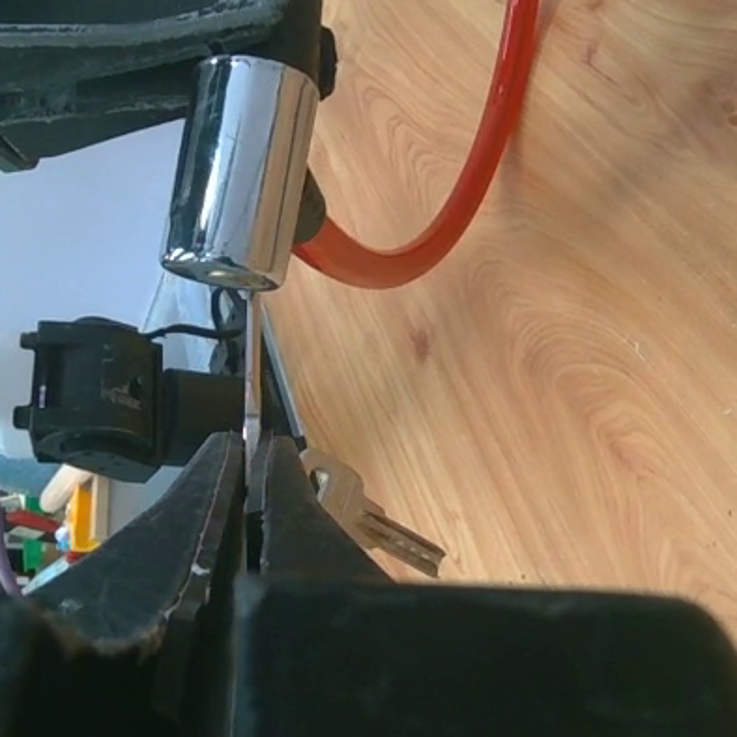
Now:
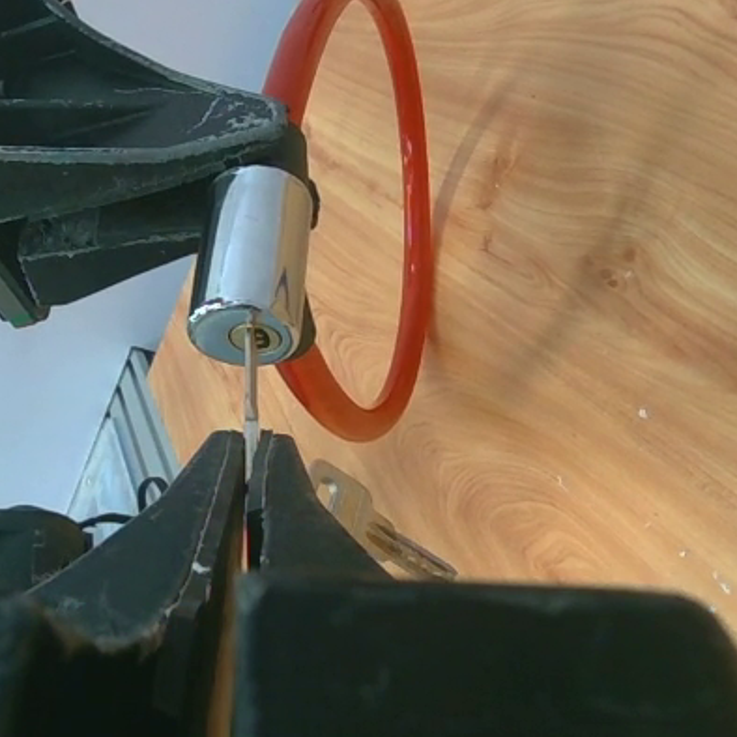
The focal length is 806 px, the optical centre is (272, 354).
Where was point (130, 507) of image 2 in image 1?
[206, 315]
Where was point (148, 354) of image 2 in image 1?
hidden
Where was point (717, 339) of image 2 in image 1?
out of view
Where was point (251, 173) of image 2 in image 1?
moved
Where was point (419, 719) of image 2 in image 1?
on the gripper
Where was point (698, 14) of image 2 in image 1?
out of view
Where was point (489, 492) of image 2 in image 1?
[558, 348]
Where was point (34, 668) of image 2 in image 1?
on the gripper
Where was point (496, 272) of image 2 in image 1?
[598, 92]
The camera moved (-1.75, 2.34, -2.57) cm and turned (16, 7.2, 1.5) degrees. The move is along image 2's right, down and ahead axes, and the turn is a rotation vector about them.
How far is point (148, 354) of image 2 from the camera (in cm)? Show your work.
In image 1: hidden, so can't triangulate
Estimated depth: about 76.5 cm
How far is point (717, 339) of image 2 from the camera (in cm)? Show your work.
In image 1: out of view, so can't triangulate
Estimated depth: about 24.8 cm
